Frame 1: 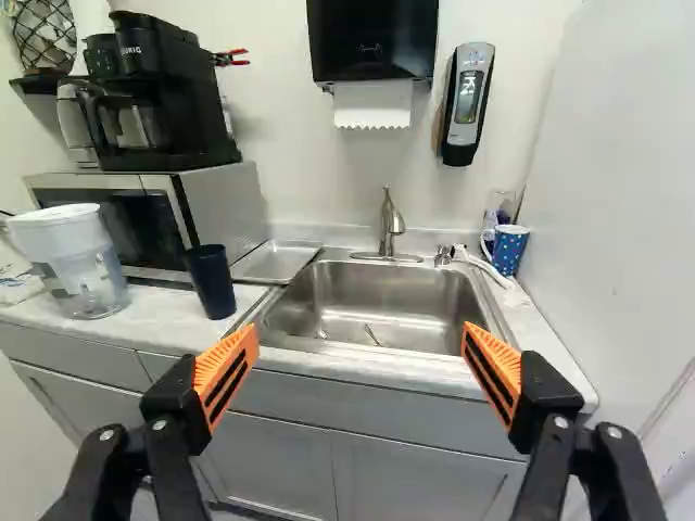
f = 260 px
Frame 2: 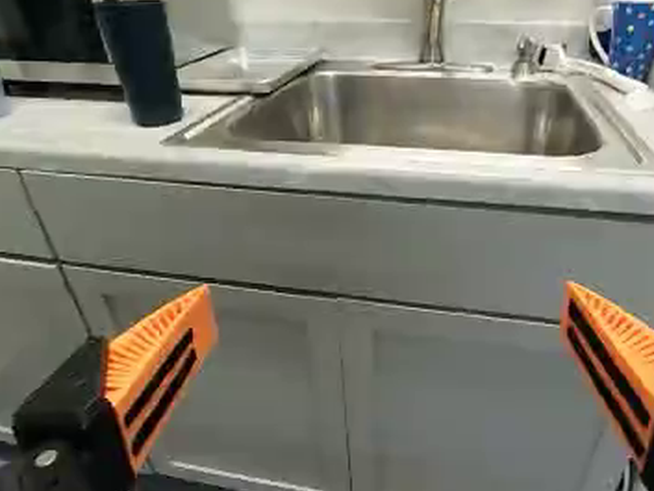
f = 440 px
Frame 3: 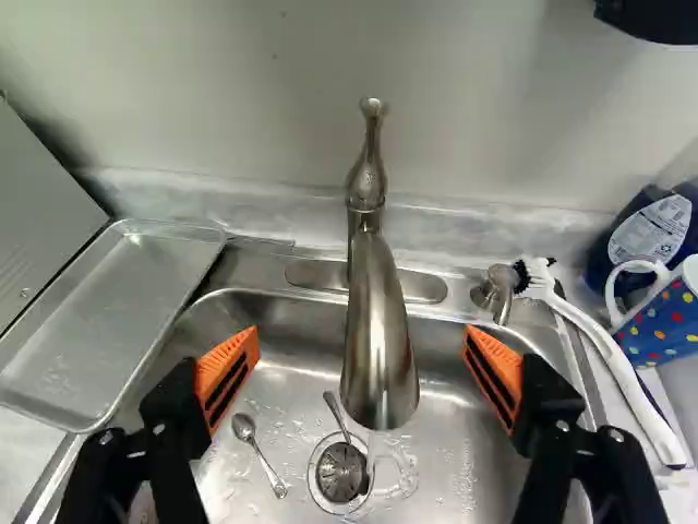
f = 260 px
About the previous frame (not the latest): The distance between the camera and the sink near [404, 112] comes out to 898mm.
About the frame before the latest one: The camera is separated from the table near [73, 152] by 613mm.
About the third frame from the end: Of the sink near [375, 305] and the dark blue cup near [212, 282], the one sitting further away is the sink.
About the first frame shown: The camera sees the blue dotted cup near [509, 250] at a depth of 743mm.
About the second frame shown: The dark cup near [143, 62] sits 610mm from the camera.
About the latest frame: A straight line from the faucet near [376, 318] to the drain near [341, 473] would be 426mm long.
